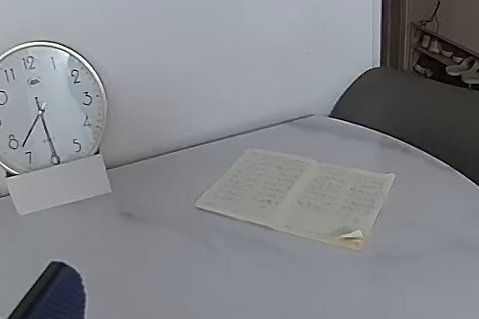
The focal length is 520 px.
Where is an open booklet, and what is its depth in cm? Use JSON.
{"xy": [298, 189], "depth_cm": 92.0}
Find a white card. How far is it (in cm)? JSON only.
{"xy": [57, 187], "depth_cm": 88.3}
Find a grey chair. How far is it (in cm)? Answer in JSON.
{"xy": [437, 125], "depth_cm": 104.8}
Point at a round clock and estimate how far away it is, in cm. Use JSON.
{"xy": [42, 107], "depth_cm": 86.5}
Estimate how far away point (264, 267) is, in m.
0.756
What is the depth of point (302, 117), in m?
1.178
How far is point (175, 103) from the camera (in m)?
1.019
